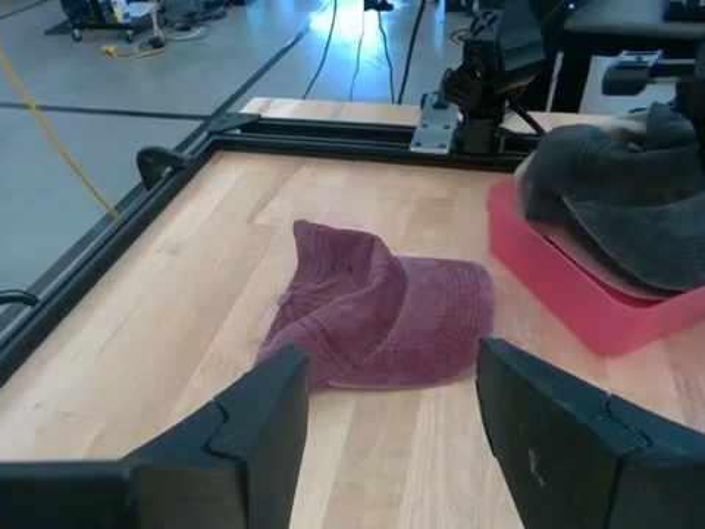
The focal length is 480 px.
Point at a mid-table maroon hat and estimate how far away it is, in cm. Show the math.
Location: (384, 307)
Edges: (361, 389), (398, 256)
Apparent span = √((398 − 361)² + (389 − 256)²) = 138 px
Real span ≈ 11.3 cm
Distance = focal length × real span ÷ apparent span = 480 × 11.3 ÷ 138 = 39.3 cm
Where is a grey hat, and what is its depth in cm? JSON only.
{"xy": [648, 206], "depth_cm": 39.1}
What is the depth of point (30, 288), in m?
1.811
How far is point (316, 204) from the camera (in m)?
0.569
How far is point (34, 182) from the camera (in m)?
2.411
